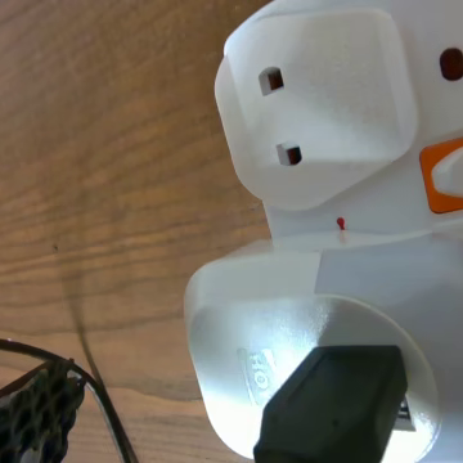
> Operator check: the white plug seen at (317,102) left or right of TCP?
right
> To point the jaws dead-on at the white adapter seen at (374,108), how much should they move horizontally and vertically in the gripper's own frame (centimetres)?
right: 2.4 cm, then up: 5.7 cm
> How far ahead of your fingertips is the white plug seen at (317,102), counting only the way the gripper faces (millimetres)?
30 mm
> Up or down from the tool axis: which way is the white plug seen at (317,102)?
up
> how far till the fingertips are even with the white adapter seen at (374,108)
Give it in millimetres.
23 mm
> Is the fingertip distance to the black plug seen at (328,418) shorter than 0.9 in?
no
